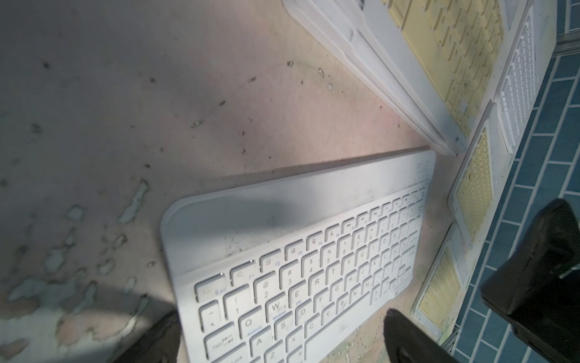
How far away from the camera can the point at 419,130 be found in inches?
7.41

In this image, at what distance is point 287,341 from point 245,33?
16.2 cm

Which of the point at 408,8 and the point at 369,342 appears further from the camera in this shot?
the point at 369,342

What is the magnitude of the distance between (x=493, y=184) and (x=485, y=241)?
263mm

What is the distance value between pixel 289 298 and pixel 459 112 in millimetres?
208

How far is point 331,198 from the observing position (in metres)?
0.133

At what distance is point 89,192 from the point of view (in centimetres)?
6.5

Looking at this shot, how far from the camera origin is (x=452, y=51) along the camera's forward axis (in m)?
0.161

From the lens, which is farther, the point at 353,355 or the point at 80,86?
the point at 353,355

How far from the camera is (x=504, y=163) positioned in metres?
0.448

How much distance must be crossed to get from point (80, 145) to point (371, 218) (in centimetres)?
17.0

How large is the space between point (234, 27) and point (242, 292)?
11.1 centimetres

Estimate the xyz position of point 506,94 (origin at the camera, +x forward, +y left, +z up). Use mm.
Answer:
(320, -310, 117)

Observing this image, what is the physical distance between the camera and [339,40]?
10.5 cm

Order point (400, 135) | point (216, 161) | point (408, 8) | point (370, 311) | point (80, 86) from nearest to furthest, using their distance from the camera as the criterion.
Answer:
point (80, 86) → point (216, 161) → point (408, 8) → point (400, 135) → point (370, 311)

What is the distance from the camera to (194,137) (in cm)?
8.1

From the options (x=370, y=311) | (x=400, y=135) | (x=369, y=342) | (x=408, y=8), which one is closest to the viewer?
(x=408, y=8)

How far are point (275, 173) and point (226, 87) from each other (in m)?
0.042

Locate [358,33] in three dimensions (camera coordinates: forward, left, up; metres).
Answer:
(0.107, -0.033, 0.067)

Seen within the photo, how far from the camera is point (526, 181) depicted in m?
0.556

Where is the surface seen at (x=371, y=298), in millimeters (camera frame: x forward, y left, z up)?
(194, -77, -103)

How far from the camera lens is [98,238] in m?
0.068

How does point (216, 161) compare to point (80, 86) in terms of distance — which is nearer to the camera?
point (80, 86)
